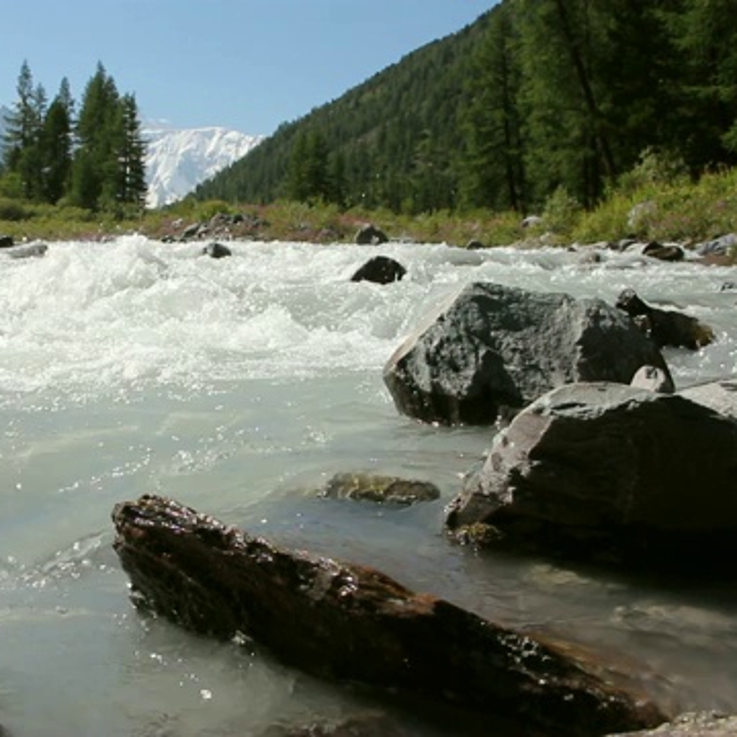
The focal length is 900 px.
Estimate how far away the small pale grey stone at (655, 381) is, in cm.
535.5
